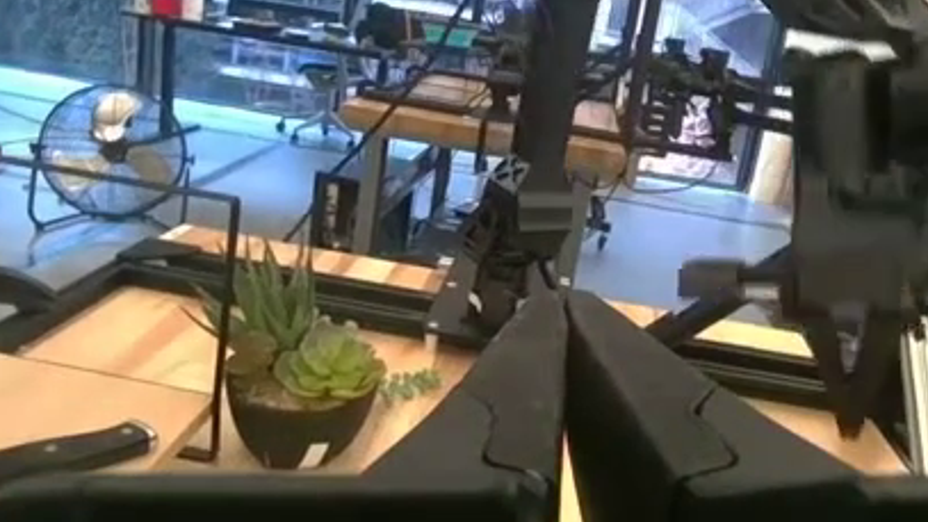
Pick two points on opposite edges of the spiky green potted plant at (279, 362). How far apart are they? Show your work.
Real size ~ 8.1 cm
Endpoints: (229, 401), (331, 324)
Size in pixels = sqrt((331 - 229)**2 + (401 - 324)**2) = 128 px
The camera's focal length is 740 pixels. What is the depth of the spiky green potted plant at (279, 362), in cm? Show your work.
Distance = focal length * real size / size in pixels = 740 * 8.1 / 128 = 46.8 cm
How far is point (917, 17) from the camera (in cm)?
39.4
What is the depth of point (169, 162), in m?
3.092
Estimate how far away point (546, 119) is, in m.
0.638
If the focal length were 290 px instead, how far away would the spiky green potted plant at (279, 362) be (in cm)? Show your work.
Distance = focal length * real size / size in pixels = 290 * 8.1 / 128 = 18.4 cm
